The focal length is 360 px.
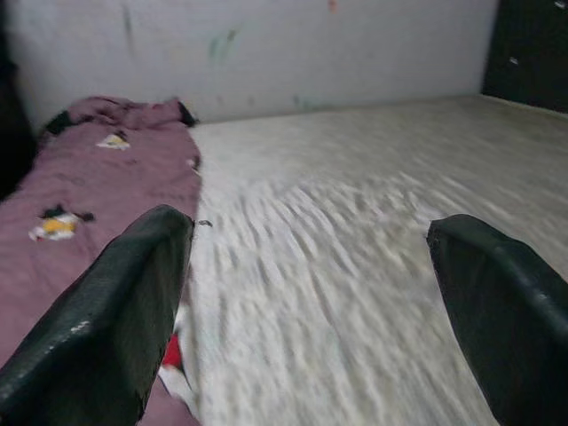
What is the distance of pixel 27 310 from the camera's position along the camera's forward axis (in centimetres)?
48.6

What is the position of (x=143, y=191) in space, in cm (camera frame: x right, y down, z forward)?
(-31.6, -4.1, 81.1)

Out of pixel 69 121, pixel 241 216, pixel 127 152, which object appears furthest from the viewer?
pixel 69 121

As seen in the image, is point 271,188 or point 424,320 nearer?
point 424,320

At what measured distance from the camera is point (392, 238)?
2.071ft

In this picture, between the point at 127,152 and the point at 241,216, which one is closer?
the point at 241,216

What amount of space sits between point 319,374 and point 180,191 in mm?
546

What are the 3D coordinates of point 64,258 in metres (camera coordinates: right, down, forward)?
(-0.362, 0.081, 0.595)

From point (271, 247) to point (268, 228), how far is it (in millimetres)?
63

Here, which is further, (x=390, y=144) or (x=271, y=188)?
(x=390, y=144)

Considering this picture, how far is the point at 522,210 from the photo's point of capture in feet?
2.274

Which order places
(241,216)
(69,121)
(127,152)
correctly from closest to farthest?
(241,216)
(127,152)
(69,121)

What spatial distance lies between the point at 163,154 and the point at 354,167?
1.703ft

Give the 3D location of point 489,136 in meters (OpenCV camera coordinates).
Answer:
(0.630, -0.226, 1.105)

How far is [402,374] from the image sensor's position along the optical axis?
1.292 feet

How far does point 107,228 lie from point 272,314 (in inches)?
14.80

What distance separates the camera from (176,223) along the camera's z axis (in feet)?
0.290

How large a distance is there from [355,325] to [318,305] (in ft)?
0.194

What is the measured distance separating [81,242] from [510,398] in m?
0.691

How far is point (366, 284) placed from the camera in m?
0.527

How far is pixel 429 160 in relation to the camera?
944 mm

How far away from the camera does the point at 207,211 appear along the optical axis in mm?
759

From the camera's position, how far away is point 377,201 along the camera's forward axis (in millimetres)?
752
